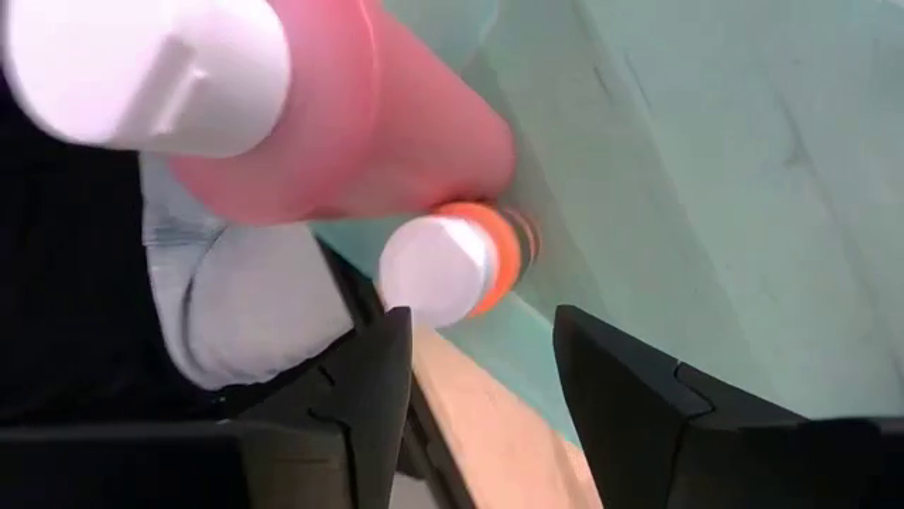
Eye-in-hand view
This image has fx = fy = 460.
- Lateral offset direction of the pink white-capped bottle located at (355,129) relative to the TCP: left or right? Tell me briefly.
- Left.
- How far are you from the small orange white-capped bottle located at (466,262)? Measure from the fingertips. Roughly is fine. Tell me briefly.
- I'd put it at 2 cm.
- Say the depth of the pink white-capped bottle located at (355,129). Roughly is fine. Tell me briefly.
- 8 cm or so.
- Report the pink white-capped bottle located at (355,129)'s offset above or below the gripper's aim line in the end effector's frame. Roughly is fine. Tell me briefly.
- 5 cm up in the wrist view.
